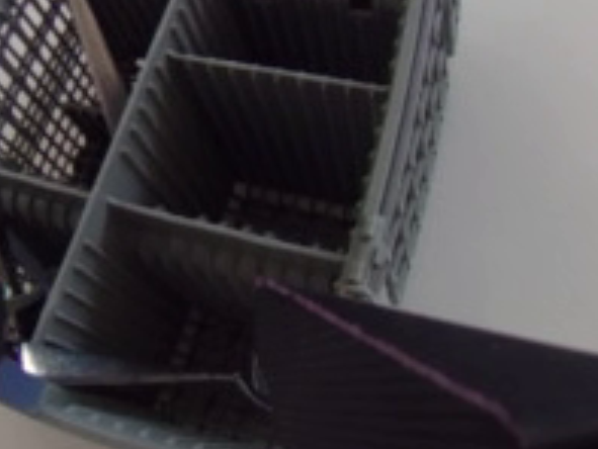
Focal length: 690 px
the spot at pixel (x=465, y=262) depth (from camera) = 28.2 centimeters
depth reading for the spot at pixel (x=468, y=198) = 29.0 centimeters
the spot at pixel (x=292, y=189) camera range = 26.9 centimeters
the spot at pixel (x=147, y=253) vs the spot at pixel (x=10, y=435) farther = The spot at pixel (x=10, y=435)
distance camera to the spot at pixel (x=44, y=162) = 25.2 centimeters
the spot at pixel (x=396, y=107) camera range = 18.1 centimeters
